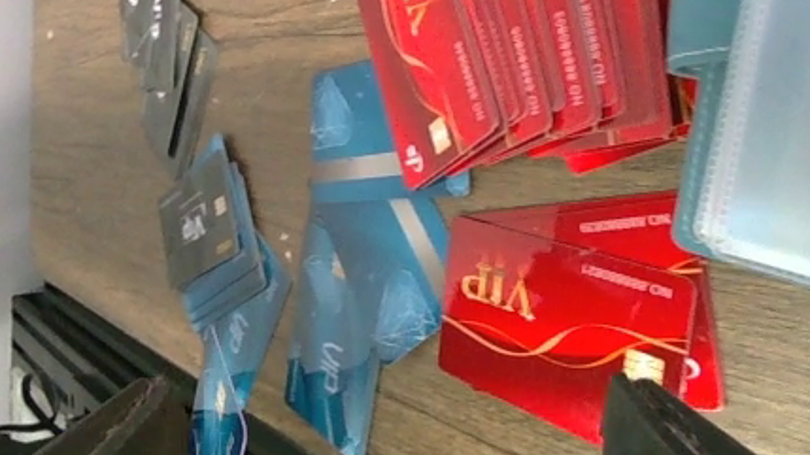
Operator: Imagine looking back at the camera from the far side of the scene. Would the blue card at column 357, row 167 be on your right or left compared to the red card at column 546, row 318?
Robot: right
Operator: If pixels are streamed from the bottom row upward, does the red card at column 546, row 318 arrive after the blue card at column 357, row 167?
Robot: no
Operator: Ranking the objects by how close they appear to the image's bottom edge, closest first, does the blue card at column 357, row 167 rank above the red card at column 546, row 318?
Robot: no
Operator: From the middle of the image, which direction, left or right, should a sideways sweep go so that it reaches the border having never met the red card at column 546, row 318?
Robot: left
